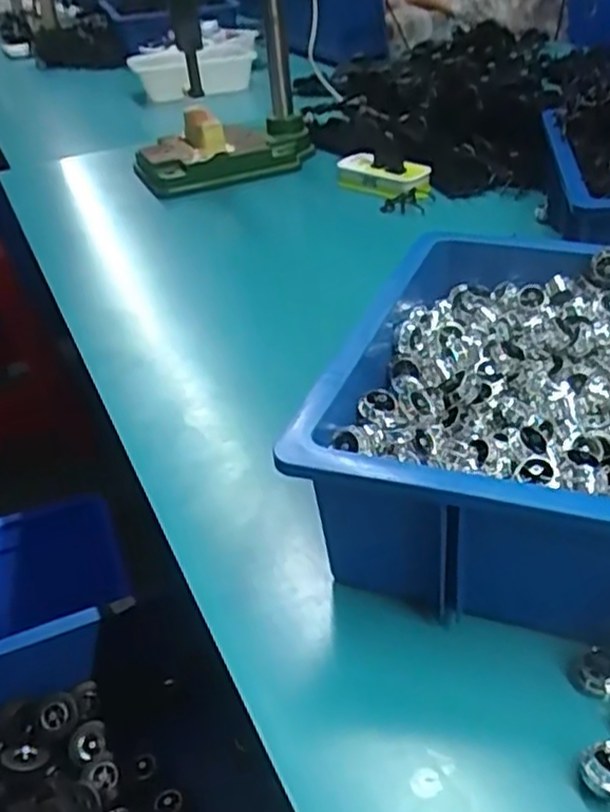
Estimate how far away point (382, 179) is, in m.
1.011
